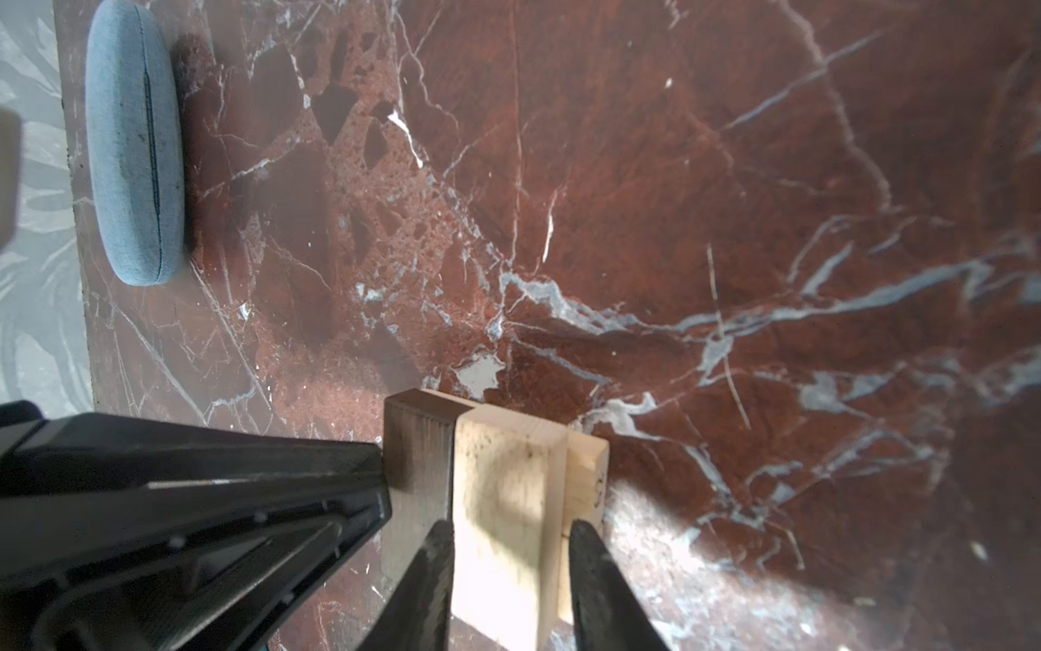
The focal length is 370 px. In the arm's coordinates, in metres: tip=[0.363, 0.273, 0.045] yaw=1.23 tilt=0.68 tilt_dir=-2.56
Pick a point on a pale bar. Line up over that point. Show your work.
Pale bar: pixel (507, 468)
Going straight down, the gripper lands at: (512, 529)
Gap right in the image ~ -0.001 m
Gap up in the image ~ 0.015 m
Image right, in the arm's axes = (cos(yaw), sin(yaw)) = (cos(1.23), sin(1.23)) = (0.334, 0.942)
Image up, in the arm's axes = (-sin(yaw), cos(yaw)) = (-0.942, 0.334)
Move = gap right * image right + gap up * image up = -0.001 * (0.334, 0.942) + 0.015 * (-0.942, 0.334) = (-0.014, 0.004) m
Goal = tip + move = (0.363, 0.273) + (-0.014, 0.004) = (0.349, 0.277) m
Length of the move = sqrt((-0.014)**2 + 0.004**2) = 0.015 m
Lined up to begin with (within 0.02 m)? 0.015 < 0.02, so yes
